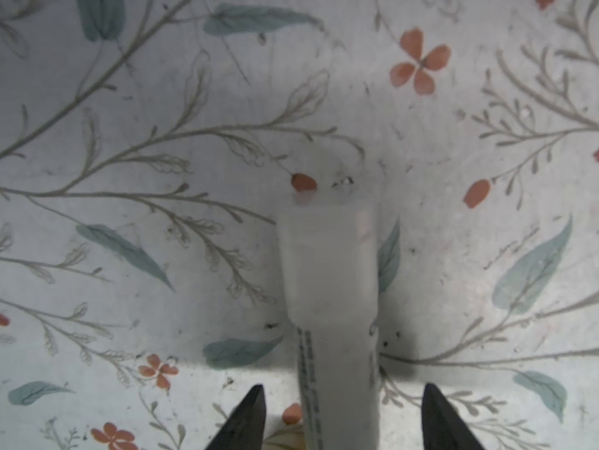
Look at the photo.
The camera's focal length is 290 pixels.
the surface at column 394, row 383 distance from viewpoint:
99 mm
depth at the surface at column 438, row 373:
94 mm
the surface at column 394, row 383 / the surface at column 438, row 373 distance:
16 mm
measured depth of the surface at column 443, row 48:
69 mm
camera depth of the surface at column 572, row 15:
61 mm
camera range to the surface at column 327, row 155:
83 mm
